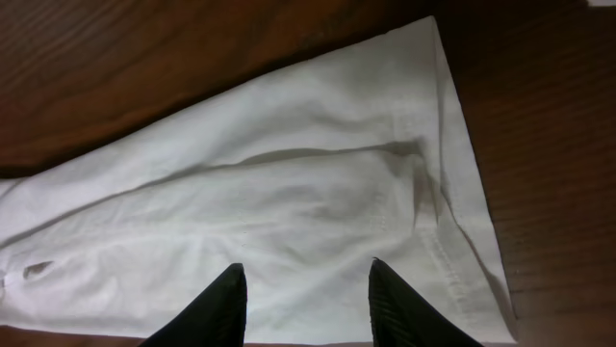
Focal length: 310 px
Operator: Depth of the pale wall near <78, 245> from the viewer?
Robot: can't see any pale wall
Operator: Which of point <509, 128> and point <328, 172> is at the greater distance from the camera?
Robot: point <328, 172>
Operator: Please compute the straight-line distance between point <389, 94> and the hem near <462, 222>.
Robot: 7.5 cm
